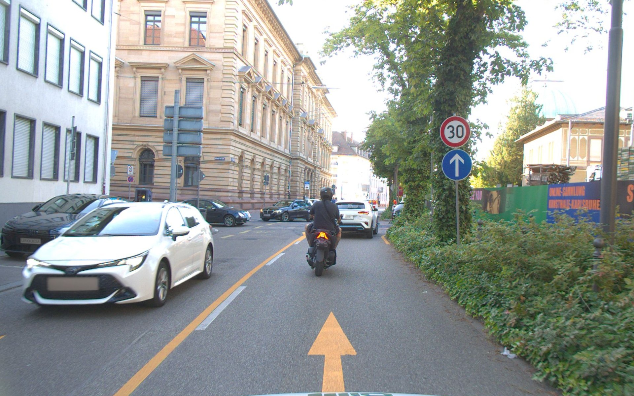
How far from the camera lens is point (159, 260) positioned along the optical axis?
752cm

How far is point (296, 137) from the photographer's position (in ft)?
194

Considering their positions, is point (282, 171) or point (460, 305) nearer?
point (460, 305)

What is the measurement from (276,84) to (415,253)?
133 ft

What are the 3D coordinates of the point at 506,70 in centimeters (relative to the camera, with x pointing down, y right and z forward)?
(-269, 419, 1210)

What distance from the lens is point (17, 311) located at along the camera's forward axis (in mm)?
7198

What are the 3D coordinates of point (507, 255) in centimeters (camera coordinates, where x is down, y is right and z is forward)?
(76, 242, 697)

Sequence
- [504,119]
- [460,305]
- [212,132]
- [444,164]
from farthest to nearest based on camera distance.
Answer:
[504,119] > [212,132] > [444,164] > [460,305]

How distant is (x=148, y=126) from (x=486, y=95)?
2978cm

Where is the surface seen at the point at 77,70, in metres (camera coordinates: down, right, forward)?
(-4.94, -10.24, 22.27)

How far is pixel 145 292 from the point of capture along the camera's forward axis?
23.6ft

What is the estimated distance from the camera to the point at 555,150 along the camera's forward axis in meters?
58.3

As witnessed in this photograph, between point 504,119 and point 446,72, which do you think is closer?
point 446,72

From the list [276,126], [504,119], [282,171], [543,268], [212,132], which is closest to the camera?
[543,268]

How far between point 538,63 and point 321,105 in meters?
64.6

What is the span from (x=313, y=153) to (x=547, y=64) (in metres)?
61.5

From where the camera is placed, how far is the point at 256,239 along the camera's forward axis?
20.4 metres

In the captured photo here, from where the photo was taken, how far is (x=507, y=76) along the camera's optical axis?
1202 centimetres

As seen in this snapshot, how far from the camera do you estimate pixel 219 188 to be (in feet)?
122

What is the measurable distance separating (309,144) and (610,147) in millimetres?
60232

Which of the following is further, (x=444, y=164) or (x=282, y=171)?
(x=282, y=171)

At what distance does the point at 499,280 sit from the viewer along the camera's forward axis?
6.68 metres

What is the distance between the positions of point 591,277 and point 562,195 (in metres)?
9.93
